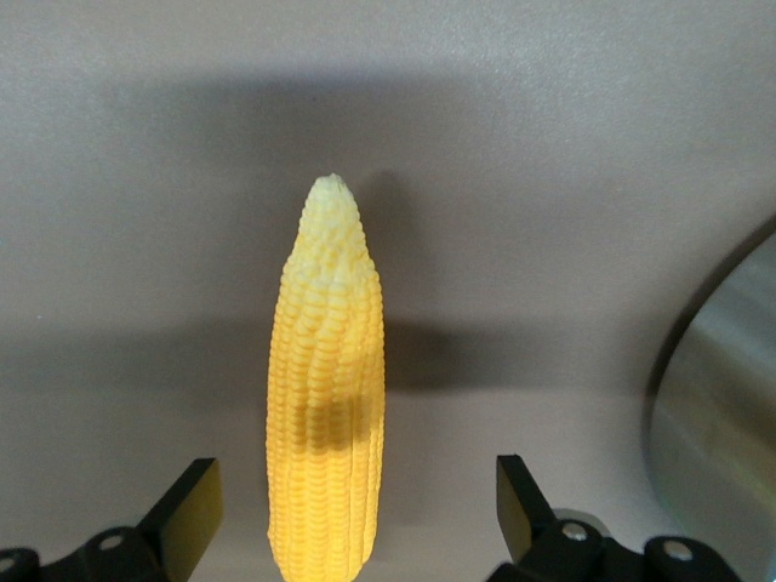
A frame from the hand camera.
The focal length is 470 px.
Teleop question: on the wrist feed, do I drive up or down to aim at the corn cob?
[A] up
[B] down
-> [A]
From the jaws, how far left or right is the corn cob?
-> Left by 0.01 metres
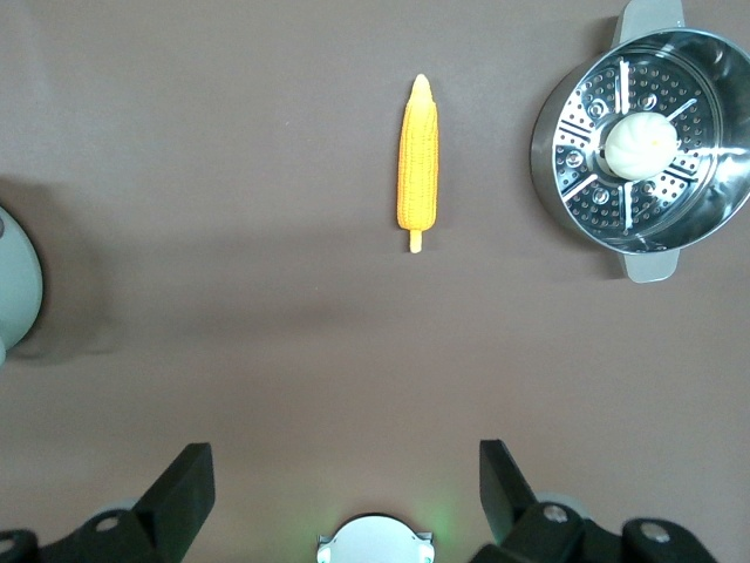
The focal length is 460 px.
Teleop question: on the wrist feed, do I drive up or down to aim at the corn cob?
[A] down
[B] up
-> [B]
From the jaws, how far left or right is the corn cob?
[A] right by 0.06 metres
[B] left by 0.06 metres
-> [A]
